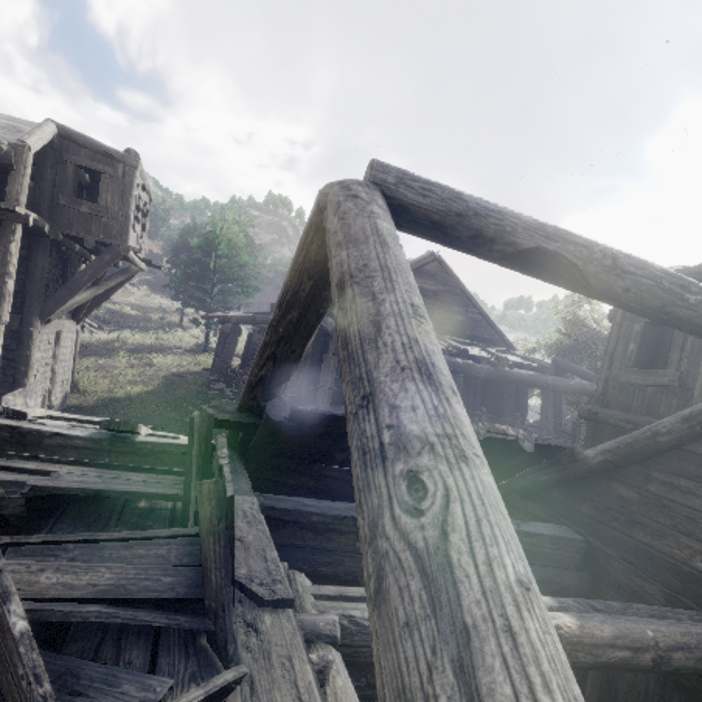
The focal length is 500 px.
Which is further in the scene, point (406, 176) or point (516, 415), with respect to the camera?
point (516, 415)

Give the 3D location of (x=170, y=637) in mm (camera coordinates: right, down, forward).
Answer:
(-898, 1438, 2539)

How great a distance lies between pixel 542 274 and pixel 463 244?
0.78m

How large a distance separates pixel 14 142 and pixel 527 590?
51.8 feet

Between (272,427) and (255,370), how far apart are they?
70cm

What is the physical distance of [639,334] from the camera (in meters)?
9.43

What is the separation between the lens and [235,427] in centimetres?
637

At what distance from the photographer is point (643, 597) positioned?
5.39 metres

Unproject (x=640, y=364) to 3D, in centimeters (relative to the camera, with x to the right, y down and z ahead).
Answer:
(572, 26, 944)

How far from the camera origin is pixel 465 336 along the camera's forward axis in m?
19.5

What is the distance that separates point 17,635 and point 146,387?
22.6 m

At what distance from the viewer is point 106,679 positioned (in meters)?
2.12

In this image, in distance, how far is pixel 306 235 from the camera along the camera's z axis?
388 centimetres

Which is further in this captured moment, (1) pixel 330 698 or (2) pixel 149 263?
(2) pixel 149 263

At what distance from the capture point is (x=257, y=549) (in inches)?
150

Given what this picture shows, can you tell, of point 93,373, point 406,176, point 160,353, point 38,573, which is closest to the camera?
point 38,573

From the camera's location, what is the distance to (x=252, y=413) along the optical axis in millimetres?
6275

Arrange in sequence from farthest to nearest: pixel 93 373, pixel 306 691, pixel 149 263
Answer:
pixel 93 373
pixel 149 263
pixel 306 691

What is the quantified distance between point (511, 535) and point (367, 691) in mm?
9024

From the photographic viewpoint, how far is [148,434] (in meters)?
7.57

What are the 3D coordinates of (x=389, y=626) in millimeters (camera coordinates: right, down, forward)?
(90, 627, 1120)

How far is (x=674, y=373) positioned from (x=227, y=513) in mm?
8805

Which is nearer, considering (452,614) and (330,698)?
(452,614)
